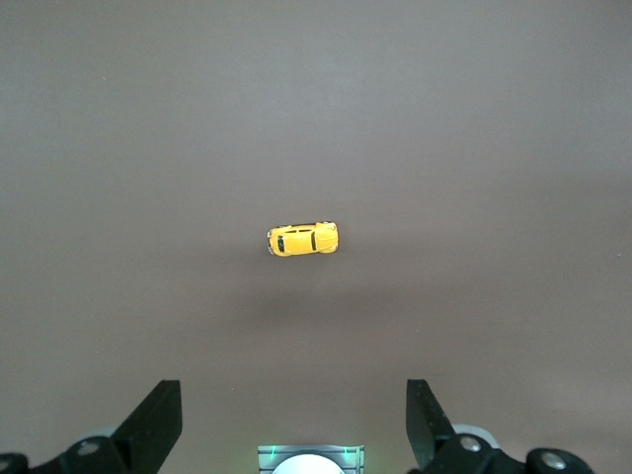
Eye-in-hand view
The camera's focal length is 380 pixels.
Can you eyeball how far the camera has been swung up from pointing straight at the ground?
about 12°
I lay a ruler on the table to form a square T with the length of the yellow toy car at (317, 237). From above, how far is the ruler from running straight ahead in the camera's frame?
about 4°
